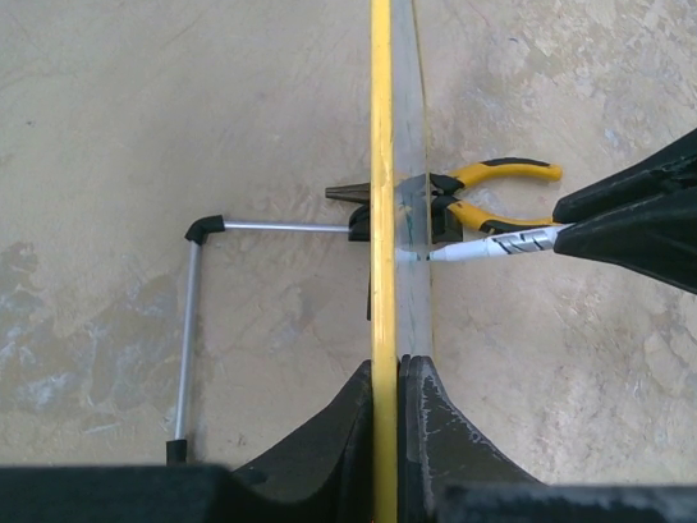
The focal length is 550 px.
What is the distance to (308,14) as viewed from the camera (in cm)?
41.1

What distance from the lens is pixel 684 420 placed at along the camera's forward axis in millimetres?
338

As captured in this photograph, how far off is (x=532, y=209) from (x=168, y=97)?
0.26m

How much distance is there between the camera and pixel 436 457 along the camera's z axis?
8.4cm

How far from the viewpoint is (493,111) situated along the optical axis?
1.301 feet

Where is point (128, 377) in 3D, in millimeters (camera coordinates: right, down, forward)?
(-125, 68, 336)

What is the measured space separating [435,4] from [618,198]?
27.0 centimetres

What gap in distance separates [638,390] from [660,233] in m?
0.19

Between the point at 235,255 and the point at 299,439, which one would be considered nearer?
the point at 299,439

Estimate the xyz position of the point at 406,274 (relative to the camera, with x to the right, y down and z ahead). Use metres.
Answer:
(0.016, 0.004, 0.151)

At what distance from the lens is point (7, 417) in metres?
0.33

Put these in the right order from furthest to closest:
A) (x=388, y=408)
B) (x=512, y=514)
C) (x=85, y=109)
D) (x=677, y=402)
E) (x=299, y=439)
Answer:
(x=85, y=109), (x=677, y=402), (x=388, y=408), (x=299, y=439), (x=512, y=514)

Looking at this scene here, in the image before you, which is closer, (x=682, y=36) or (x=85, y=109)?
(x=85, y=109)

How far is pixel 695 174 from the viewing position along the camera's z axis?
7.82 inches

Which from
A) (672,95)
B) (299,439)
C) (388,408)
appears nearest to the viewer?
(299,439)

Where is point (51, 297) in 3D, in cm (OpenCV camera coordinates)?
(-17.1, 2.1, 34.7)

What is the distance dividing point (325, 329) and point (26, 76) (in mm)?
253

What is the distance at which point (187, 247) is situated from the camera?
35.9 cm

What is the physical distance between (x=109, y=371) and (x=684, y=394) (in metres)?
0.37

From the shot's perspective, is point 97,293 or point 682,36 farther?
point 682,36

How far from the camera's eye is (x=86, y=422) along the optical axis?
0.33 meters

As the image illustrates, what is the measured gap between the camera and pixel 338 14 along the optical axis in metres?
0.41

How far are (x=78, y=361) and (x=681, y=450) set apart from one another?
1.246ft
